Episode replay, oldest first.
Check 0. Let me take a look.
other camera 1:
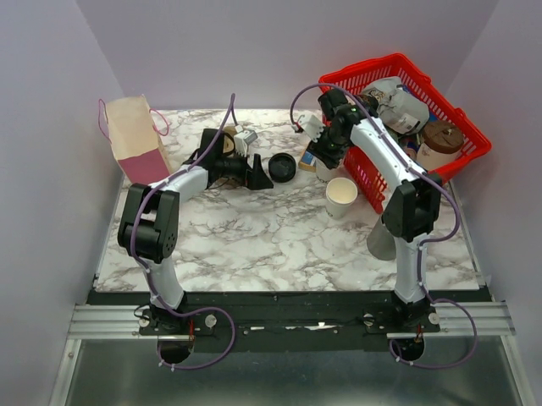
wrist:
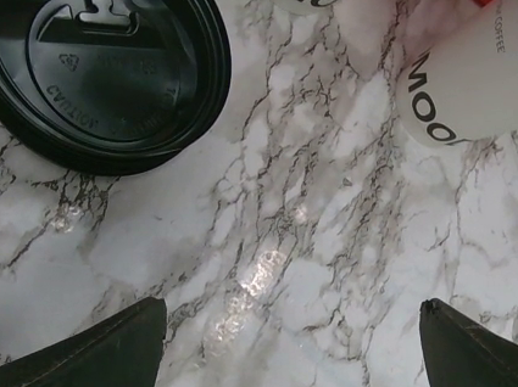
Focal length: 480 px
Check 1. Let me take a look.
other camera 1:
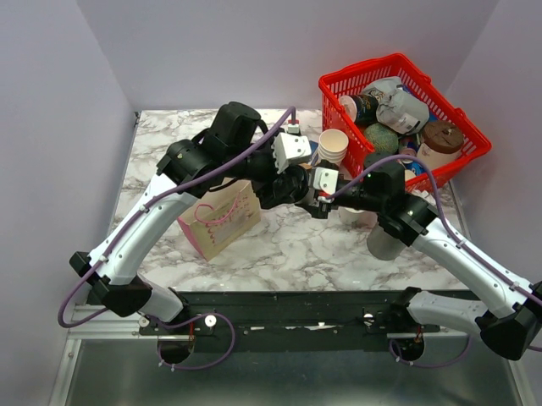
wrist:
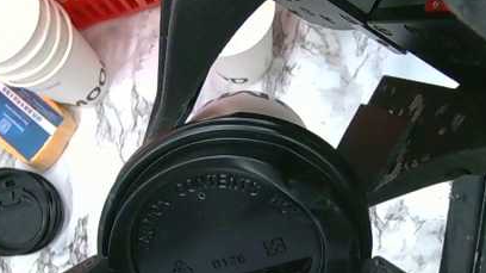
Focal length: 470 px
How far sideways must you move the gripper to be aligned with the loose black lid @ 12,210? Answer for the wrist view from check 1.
It's 25.3 centimeters left.
